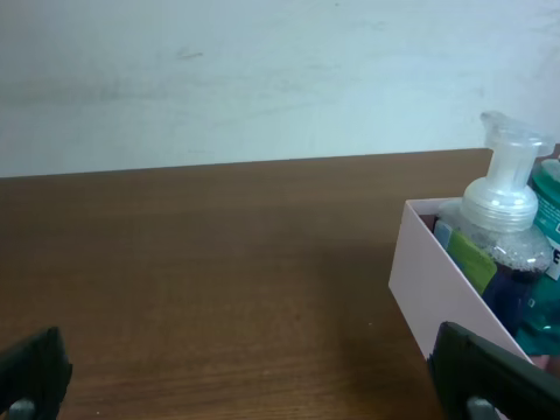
1. quick check: pixel <225, 278> or pixel <117, 160> closer to cam? Tell me briefly.
I'd say pixel <225, 278>.
2. Is it the case that pixel <8, 265> lies farther from the camera than pixel <433, 93>? (yes/no)
No.
3. Between pixel <224, 287> and pixel <116, 235>, which is nearer the lens? Tell me briefly.
That's pixel <224, 287>.
4. Please compute the straight-line distance between pixel <117, 160> and pixel <433, 93>. (in mm) Tell me briefly.
About 519 mm, straight-line.
5. What's the camera's distance to pixel <350, 282>? (in mm) Tell me briefly.
Roughly 373 mm from the viewpoint.
